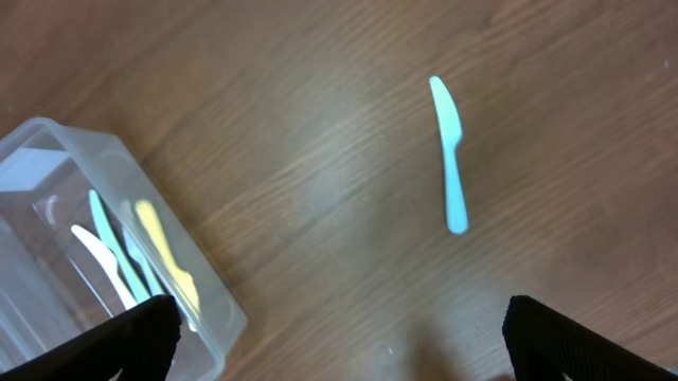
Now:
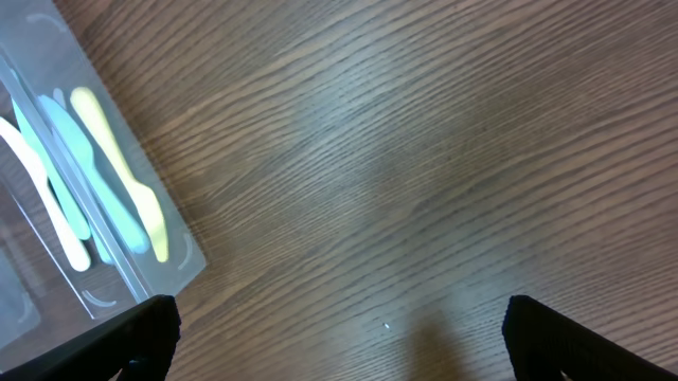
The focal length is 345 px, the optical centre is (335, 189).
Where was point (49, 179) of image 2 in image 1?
[120, 268]
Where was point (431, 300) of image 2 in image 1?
[421, 326]
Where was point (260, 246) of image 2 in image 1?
[287, 301]
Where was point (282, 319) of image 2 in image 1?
[310, 356]
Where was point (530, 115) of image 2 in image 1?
[467, 185]
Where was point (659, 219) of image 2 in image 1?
[567, 246]
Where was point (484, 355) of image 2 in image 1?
[467, 364]
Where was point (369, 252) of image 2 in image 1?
[369, 295]
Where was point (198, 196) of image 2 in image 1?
[236, 269]
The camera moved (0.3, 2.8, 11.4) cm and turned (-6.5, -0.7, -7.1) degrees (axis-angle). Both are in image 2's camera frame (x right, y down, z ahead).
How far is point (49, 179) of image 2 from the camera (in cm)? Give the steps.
In image 1: (120, 268)
Lens distortion: small
Corrected for the turn = (120, 268) rotated by (6.5, 0.7, 7.1) degrees = (123, 201)
Shift in x = 123 - 49 = 74 px
Pixels from centre = 123 - 335 = -212 px
Depth = (focal length * move right - pixels from centre * move ahead) / shift = (345 * 0.3 - (-212) * 11.4) / 74 = (103.5 - (-2416.8)) / 74 = 2520.3 / 74 = 34.1 cm
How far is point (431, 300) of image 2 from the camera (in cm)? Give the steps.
In image 1: (421, 326)
Lens distortion: small
Corrected for the turn = (421, 326) rotated by (6.5, 0.7, 7.1) degrees = (407, 292)
Shift in x = 407 - 431 = -24 px
Pixels from centre = 407 - 335 = 72 px
Depth = (focal length * move right - pixels from centre * move ahead) / shift = (345 * 0.3 - 72 * 11.4) / (-24) = (103.5 - 820.8) / (-24) = -717.3 / (-24) = 29.9 cm
